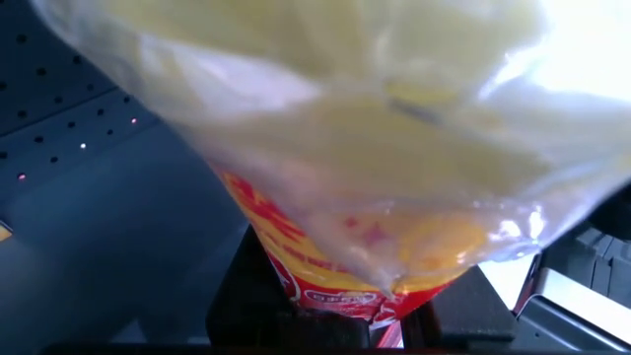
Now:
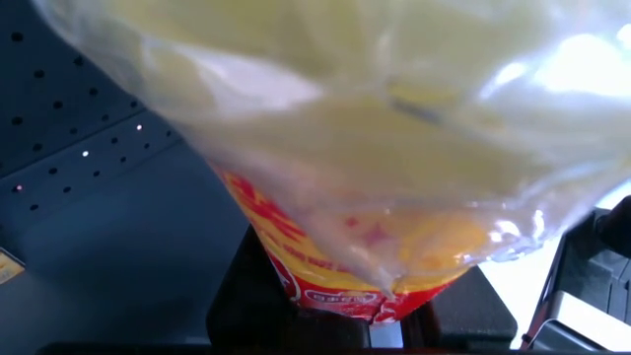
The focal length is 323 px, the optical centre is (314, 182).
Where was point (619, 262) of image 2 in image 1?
[603, 240]
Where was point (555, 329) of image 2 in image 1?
[541, 305]
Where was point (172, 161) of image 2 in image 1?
[160, 135]
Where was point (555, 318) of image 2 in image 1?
[540, 293]
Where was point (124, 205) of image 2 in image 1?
[112, 177]
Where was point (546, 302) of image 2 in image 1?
[532, 278]
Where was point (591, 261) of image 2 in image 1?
[577, 239]
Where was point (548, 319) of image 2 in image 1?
[533, 295]
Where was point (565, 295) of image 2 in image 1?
[550, 272]
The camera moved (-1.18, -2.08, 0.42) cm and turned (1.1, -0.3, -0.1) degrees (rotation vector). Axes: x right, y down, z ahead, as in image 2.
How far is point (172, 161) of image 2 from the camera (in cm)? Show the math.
In image 1: (160, 135)
Lens distortion: small
Without the rotation = (160, 135) rotated by (-1.1, 0.3, 0.1) degrees = (163, 141)
Parallax in y = 141 − 161 = -20 px
Pixels from centre = 141 − 182 = -41 px
Depth = (focal length × move down − pixels from centre × move ahead) / parallax = (323 × (-2.08) − (-41) × 0.42) / (-20) = (-671.84 − (-17.22)) / (-20) = -654.62 / (-20) = 32.7 cm
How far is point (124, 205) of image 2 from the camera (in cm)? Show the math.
In image 1: (112, 177)
Lens distortion: small
Without the rotation = (112, 177) rotated by (-1.1, 0.3, 0.1) degrees = (114, 183)
Parallax in y = 183 − 205 = -22 px
Pixels from centre = 183 − 182 = 1 px
Depth = (focal length × move down − pixels from centre × move ahead) / parallax = (323 × (-2.08) − 1 × 0.42) / (-22) = (-671.84 − 0.42) / (-22) = -672.26 / (-22) = 30.6 cm
